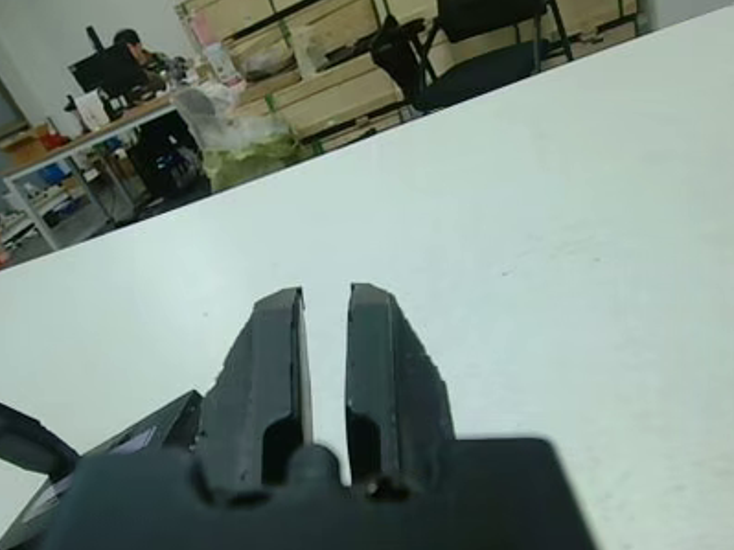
Question: The seated person at column 131, row 43 — depth? No need to be exact.
Answer: 3.68 m

Question: Now find how far pixel column 431, row 135 is from pixel column 372, row 103. No need to be exact.
Answer: 2.05 m

Question: Depth to pixel column 431, row 135, please. No need to be exact.
Answer: 0.61 m

